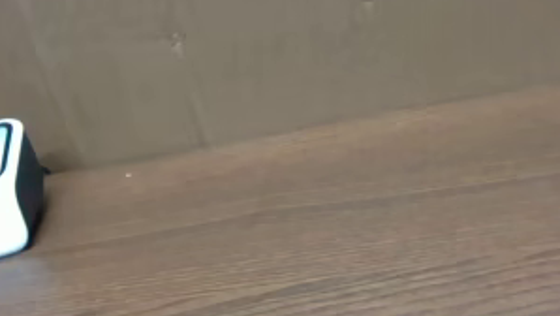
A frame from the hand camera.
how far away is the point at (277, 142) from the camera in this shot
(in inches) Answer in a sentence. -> Looking through the camera, the point at (277, 142) is about 24.8 inches away.
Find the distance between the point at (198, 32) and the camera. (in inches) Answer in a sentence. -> From where the picture was taken, the point at (198, 32) is about 23.9 inches away.
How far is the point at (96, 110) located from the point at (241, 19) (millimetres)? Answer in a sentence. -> The segment joining the point at (96, 110) and the point at (241, 19) has a length of 189 millimetres.
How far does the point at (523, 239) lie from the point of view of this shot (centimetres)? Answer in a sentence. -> Seen from the camera, the point at (523, 239) lies at a depth of 40.1 centimetres.
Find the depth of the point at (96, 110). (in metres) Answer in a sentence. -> From where the picture was taken, the point at (96, 110) is about 0.654 metres away.
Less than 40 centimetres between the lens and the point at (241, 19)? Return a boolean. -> false
